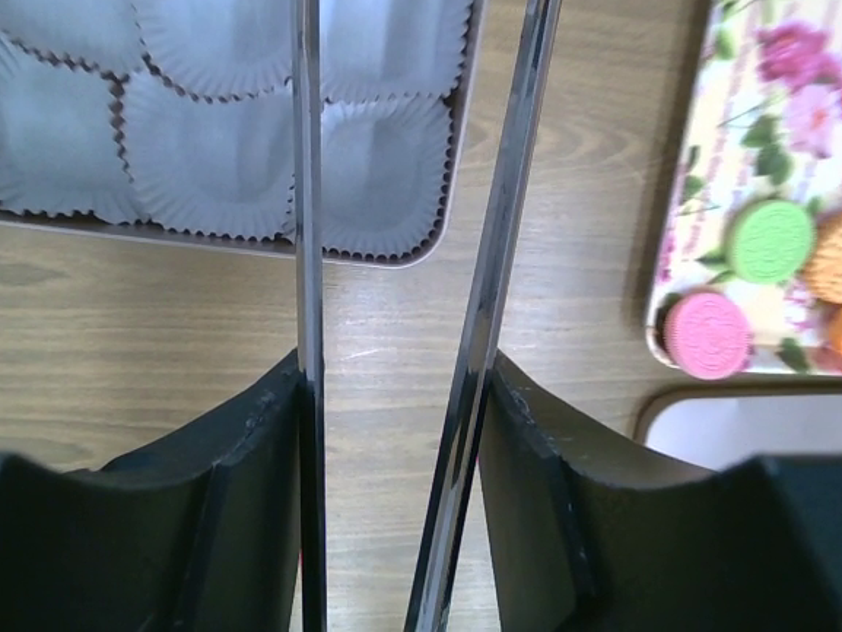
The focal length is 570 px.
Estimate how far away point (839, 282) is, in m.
0.295
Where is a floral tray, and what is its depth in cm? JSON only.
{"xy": [774, 129], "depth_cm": 27.9}
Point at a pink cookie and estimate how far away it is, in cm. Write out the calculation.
Location: (707, 332)
Edges: (707, 292), (707, 378)
Apparent size = 378 - 292 = 86 px
Real size: about 4.4 cm
Depth = focal length * real size / apparent size = 570 * 4.4 / 86 = 29.2 cm
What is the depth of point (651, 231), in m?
0.290
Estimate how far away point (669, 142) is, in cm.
27.8
